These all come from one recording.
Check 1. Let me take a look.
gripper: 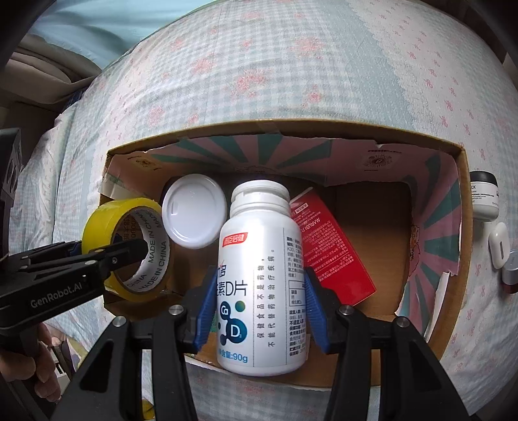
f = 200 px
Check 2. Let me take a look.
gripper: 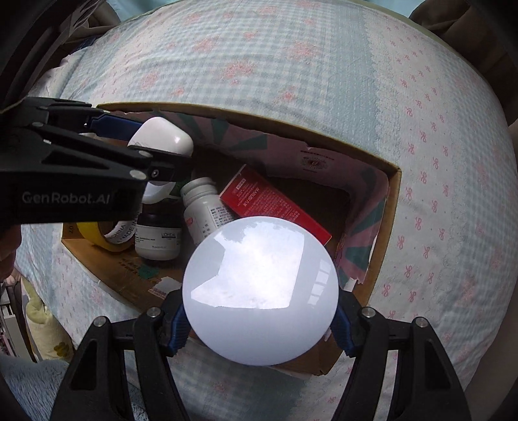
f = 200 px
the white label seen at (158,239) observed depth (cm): 18
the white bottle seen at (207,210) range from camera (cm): 18
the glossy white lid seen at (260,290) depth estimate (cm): 8
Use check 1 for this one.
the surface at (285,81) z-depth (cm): 20
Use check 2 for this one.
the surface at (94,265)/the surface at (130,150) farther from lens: surface at (94,265)
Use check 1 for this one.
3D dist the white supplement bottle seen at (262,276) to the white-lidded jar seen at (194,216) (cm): 11
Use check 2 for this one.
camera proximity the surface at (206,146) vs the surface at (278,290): surface at (278,290)
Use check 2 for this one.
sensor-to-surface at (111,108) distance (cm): 15
